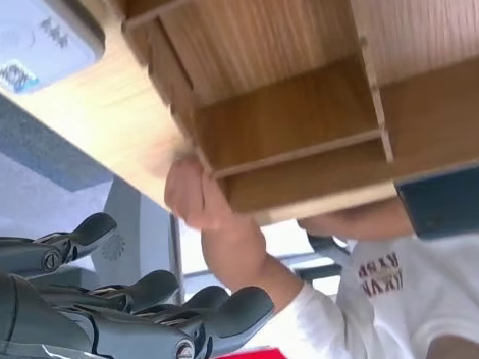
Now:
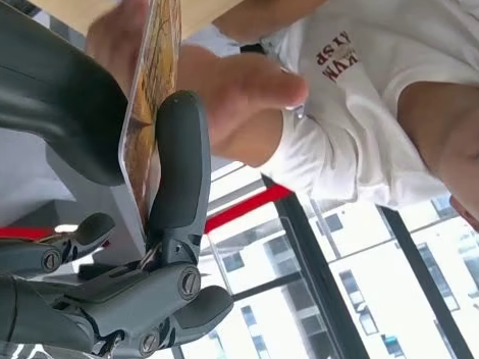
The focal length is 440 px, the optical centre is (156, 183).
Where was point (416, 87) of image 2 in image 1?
[451, 339]
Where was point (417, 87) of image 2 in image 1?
[452, 340]
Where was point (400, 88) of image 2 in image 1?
[434, 333]
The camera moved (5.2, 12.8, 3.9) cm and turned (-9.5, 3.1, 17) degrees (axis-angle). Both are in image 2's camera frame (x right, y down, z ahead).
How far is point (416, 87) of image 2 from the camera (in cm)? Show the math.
Same point in image 1: (451, 339)
Lens distortion: small
Corrected for the turn = (451, 339) rotated by (9.5, -3.1, -17) degrees = (431, 175)
Parallax in y = 175 - 87 = 88 px
Pixels from centre = 175 - 183 = -8 px
Depth = (focal length * move down - pixels from centre * move ahead) / parallax = (440 * 12.8 - (-8) * 3.9) / 88 = (5632 - (-31.2)) / 88 = 5663.2 / 88 = 64.4 cm
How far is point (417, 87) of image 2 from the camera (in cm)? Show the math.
Same point in image 1: (452, 340)
Lens distortion: small
Corrected for the turn = (452, 340) rotated by (9.5, -3.1, -17) degrees = (432, 176)
Parallax in y = 176 - 87 = 89 px
Pixels from centre = 176 - 183 = -7 px
Depth = (focal length * move down - pixels from centre * move ahead) / parallax = (440 * 12.8 - (-7) * 3.9) / 89 = (5632 - (-27.3)) / 89 = 5659.3 / 89 = 63.6 cm
